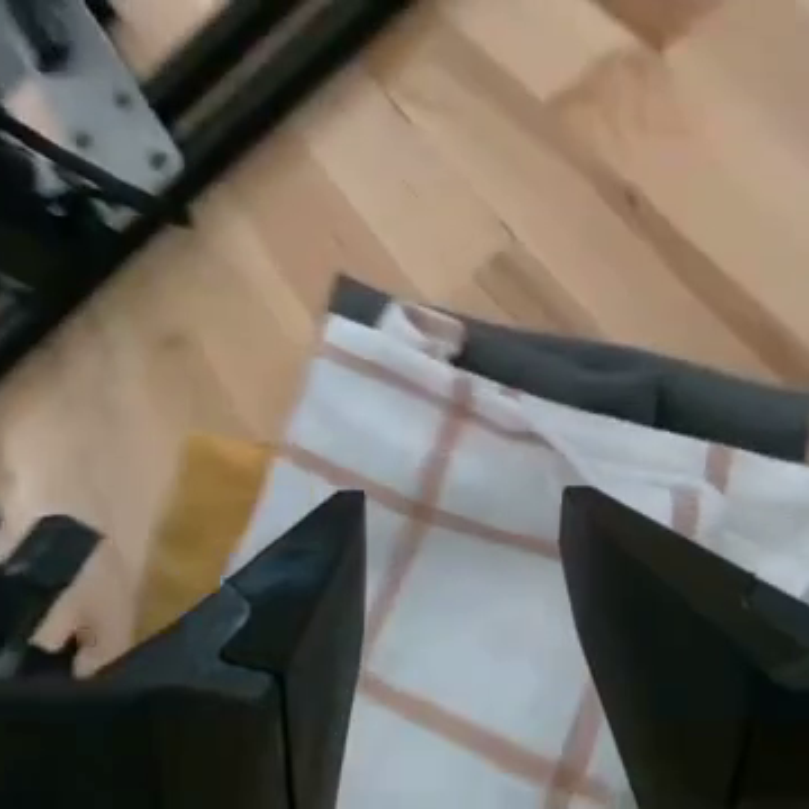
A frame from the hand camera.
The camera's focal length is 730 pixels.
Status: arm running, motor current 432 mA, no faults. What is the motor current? The motor current is 432 mA.
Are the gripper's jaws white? No, they're black.
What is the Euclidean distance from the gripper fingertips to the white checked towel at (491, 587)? 10.6 centimetres
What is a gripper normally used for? It is used to grasp and hold objects.
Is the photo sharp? No, the image is somewhat blurry, as if the camera was moving.
